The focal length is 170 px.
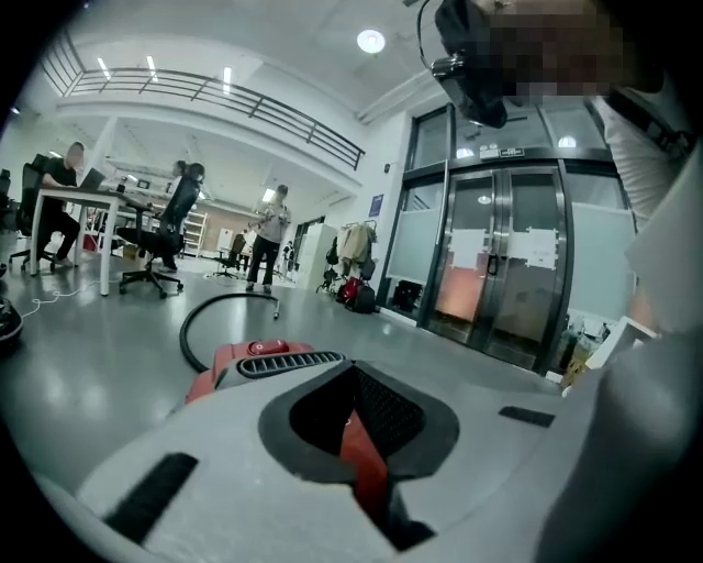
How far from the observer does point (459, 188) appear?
2.093m

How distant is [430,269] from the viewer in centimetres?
230.5

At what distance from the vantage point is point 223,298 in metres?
1.479

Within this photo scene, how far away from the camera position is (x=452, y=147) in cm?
223.4

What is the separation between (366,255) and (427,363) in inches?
73.48

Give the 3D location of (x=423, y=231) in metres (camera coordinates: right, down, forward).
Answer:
(1.199, -0.799, 2.563)

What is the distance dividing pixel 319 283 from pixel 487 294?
3221mm

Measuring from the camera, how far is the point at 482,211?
1.807 m

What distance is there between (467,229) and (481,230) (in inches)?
7.99

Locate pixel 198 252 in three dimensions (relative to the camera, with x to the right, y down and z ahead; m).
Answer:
(-6.456, -1.151, 5.486)

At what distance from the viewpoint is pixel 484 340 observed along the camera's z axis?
1.632 m

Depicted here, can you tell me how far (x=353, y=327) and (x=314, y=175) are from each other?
3133 mm

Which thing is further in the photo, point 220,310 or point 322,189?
point 322,189

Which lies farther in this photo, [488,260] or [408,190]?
[408,190]

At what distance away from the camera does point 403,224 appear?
290.5 centimetres

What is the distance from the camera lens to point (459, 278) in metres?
2.004

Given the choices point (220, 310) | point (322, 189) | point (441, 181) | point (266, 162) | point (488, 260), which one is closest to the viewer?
point (220, 310)
